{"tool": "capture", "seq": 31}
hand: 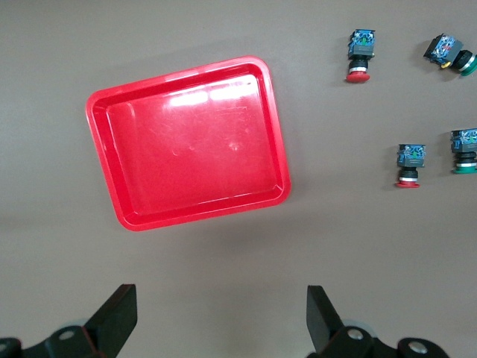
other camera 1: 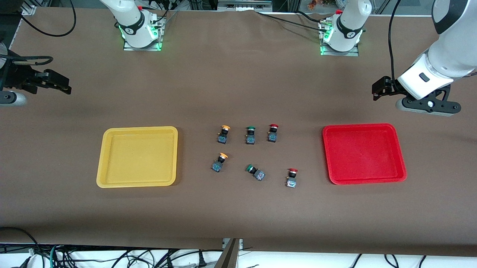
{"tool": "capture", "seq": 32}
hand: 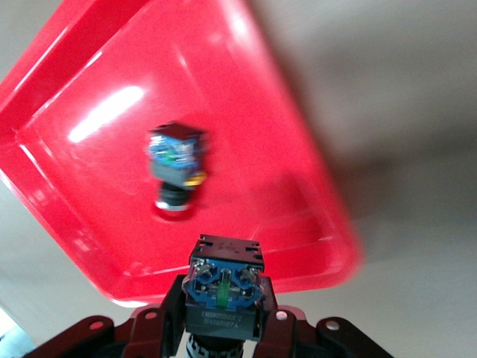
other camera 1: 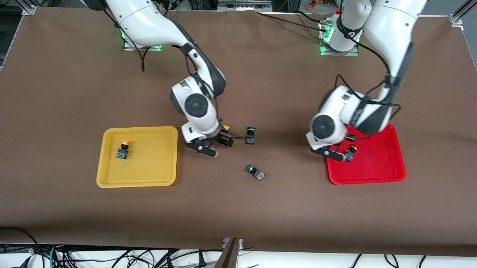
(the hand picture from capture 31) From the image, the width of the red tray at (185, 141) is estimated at 33 cm.
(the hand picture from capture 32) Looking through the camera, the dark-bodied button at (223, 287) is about 13 cm away.
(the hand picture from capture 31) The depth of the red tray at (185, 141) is 54 cm.
